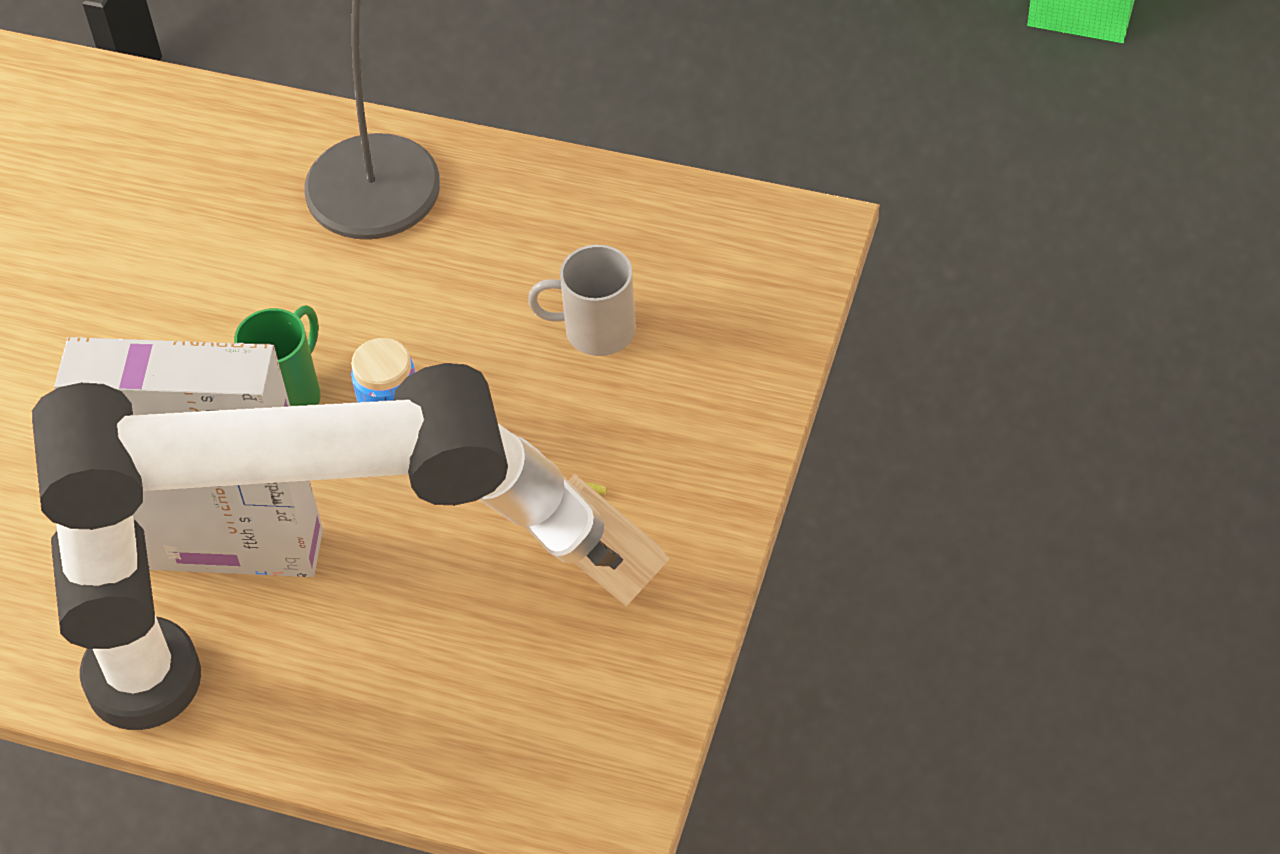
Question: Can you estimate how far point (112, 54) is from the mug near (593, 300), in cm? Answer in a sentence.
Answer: The distance from the mug near (593, 300) to point (112, 54) is 76 centimetres.

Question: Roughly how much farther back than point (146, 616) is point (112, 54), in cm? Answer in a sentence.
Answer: Subtracting the depth of point (146, 616) from that of point (112, 54) gives 68 centimetres.

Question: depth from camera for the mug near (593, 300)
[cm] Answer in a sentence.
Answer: The depth of the mug near (593, 300) is 250 centimetres.

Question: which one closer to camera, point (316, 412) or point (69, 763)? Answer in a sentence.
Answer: Between point (316, 412) and point (69, 763), the one closer to the camera is point (316, 412).

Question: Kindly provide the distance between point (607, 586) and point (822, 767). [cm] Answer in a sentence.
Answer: A straight line from point (607, 586) to point (822, 767) would be 96 centimetres long.

